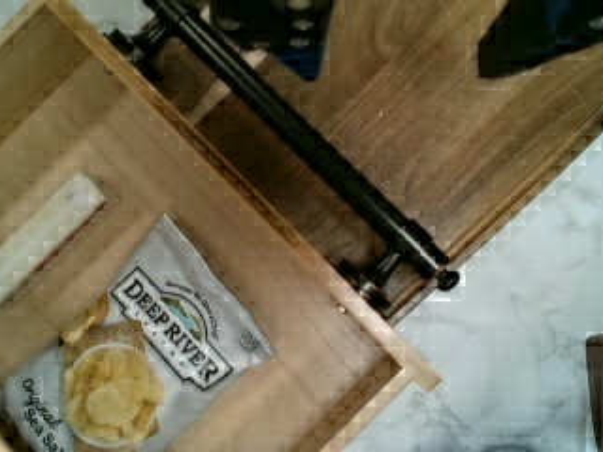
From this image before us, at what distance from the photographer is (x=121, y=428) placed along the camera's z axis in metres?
0.391

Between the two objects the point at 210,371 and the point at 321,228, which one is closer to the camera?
the point at 210,371

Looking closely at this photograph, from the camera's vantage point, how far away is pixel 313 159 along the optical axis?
382 mm

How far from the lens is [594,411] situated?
17.01 inches

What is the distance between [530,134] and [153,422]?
1.119ft

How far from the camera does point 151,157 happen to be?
0.447 metres

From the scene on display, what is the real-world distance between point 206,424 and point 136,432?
5.5 centimetres

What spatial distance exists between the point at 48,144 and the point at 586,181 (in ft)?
1.367

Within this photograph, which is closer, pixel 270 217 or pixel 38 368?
pixel 270 217

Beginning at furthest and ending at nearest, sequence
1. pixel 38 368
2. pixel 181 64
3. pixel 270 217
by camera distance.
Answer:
pixel 181 64 > pixel 38 368 > pixel 270 217

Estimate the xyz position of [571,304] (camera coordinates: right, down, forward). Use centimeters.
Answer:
(20.2, 5.9, 44.4)

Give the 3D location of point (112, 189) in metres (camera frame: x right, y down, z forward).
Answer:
(-0.147, -0.028, 0.446)

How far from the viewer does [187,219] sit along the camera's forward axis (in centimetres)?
44.1

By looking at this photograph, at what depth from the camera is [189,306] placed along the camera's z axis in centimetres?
40.7

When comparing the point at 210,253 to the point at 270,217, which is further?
the point at 210,253

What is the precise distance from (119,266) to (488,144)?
295 mm

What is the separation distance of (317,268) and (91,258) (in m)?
0.195

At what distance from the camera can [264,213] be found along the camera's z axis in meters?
0.357

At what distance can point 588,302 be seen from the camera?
443mm

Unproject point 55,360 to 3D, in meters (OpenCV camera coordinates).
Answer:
(-0.173, 0.095, 0.407)

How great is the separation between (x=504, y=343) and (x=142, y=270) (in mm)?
274

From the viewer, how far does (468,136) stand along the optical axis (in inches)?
17.48

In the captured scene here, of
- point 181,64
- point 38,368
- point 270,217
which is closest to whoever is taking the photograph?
point 270,217
